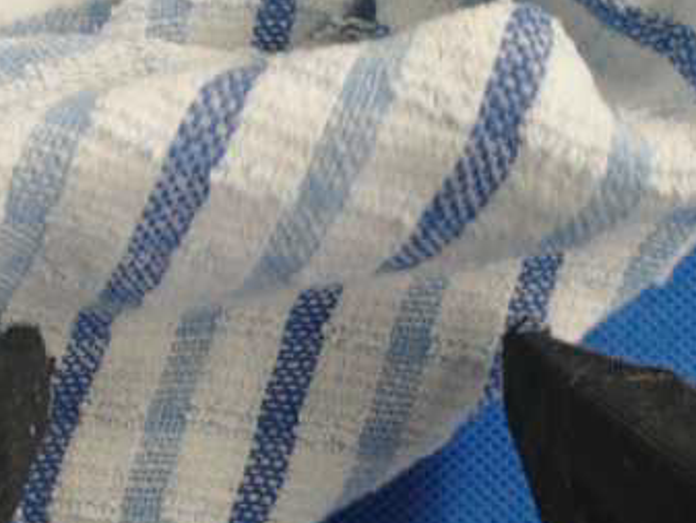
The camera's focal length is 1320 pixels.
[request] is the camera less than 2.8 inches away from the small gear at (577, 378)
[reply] not in view
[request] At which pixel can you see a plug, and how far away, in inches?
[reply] no plug in view
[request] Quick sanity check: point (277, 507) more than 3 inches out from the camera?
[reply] yes
